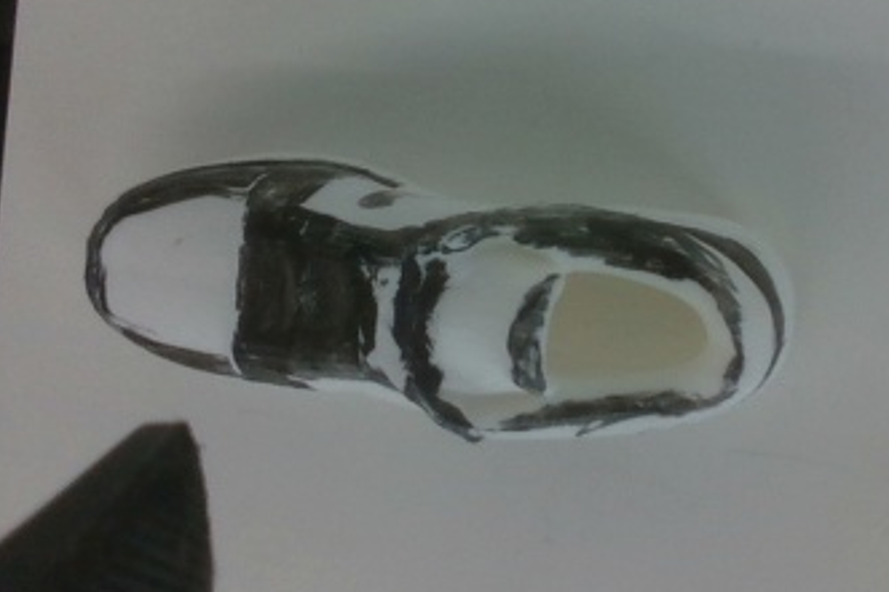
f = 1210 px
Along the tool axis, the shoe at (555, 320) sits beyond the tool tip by 11.7 cm.
